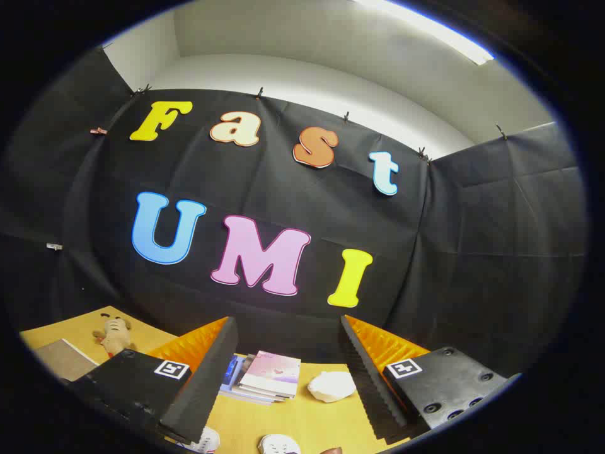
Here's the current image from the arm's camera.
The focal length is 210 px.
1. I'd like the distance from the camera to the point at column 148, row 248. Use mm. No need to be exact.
Approximately 704 millimeters.
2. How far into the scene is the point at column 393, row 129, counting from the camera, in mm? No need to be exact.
Approximately 1125 millimeters.
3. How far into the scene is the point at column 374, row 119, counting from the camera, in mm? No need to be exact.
Estimated at 1107 millimeters.
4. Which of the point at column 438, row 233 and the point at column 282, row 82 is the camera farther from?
the point at column 282, row 82
